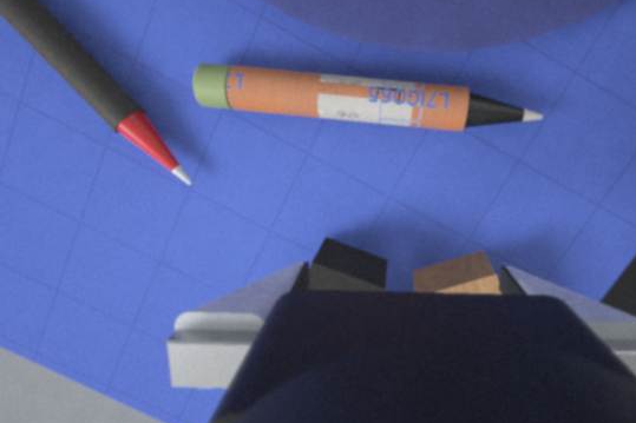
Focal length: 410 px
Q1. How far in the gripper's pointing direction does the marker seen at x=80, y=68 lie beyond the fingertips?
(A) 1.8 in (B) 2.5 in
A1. (A) 1.8 in

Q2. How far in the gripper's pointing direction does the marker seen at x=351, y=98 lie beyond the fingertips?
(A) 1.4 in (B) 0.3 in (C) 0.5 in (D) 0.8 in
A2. (A) 1.4 in

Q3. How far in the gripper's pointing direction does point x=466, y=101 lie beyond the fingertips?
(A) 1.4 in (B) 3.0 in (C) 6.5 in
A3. (A) 1.4 in

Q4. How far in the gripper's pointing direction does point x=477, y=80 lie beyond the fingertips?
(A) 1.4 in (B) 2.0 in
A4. (B) 2.0 in

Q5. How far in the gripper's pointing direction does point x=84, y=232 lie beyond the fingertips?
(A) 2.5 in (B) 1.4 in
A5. (A) 2.5 in

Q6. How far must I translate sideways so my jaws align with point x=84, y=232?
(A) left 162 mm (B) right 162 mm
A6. (A) left 162 mm

